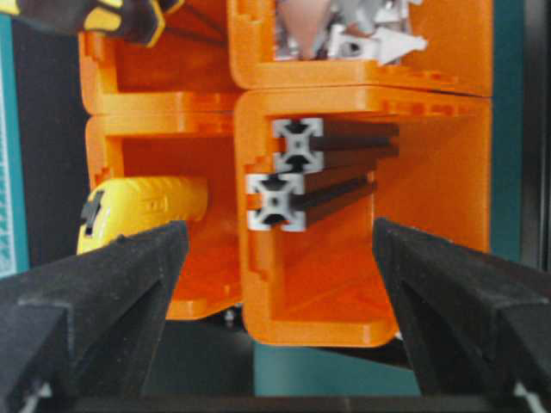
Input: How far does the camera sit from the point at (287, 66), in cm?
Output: approximately 21.6 cm
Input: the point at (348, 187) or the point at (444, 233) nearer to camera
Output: the point at (348, 187)
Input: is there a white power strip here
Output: no
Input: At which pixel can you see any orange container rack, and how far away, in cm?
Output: (430, 216), 33.4 cm
